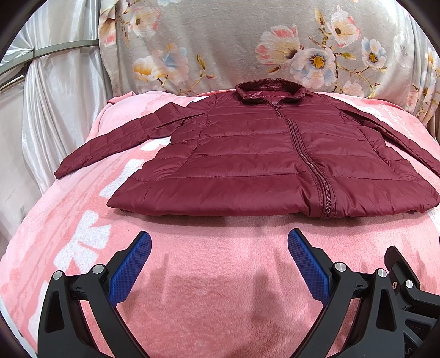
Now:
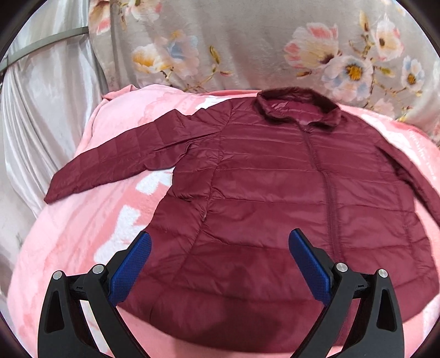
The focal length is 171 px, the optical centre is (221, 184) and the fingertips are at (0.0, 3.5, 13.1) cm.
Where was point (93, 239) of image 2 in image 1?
[100, 184]
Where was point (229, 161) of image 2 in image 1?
[214, 125]
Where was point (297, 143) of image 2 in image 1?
[269, 113]
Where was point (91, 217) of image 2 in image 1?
[101, 172]
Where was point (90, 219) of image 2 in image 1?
[99, 174]
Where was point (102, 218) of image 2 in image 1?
[110, 170]
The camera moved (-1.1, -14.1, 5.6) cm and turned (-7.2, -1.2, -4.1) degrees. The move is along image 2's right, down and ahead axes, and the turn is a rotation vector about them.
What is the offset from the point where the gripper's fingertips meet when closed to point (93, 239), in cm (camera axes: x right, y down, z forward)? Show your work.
Match in image 1: (100, 184)
Lens distortion: too large to triangulate
Estimated depth ~ 21.1 cm
Right of the camera ~ -21.0 cm
Down from the camera ~ 9.1 cm
From the fingertips = (right, down, depth) - fingertips = (-21.0, 9.1, 21.1) - (0.0, 3.5, 13.1) = (-21.0, 5.6, 8.0) cm
If I closed now, would that point be between the fingertips? no
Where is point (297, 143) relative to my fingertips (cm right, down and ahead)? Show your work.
Match in image 1: (269, 113)
Lens distortion: too large to triangulate
Estimated depth ~ 30.6 cm
Right of the camera ~ 15.1 cm
Down from the camera ~ -8.1 cm
From the fingertips = (right, down, depth) - fingertips = (15.1, -8.1, 30.6) - (0.0, 3.5, 13.1) = (15.1, -11.6, 17.5) cm
If I closed now, would that point be between the fingertips? no
